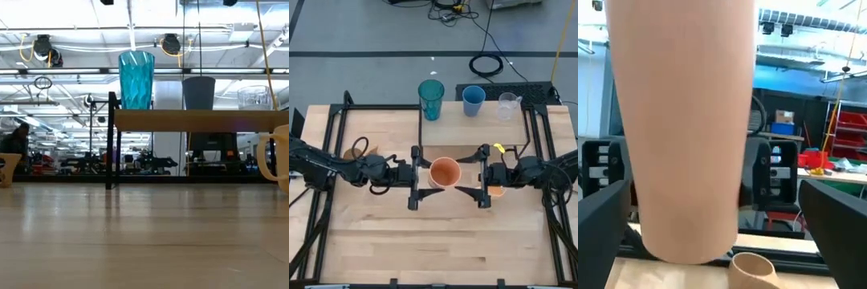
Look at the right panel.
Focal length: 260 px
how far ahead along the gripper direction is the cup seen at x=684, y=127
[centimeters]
0.8 cm.
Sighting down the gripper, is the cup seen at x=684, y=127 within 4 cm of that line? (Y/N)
Y.
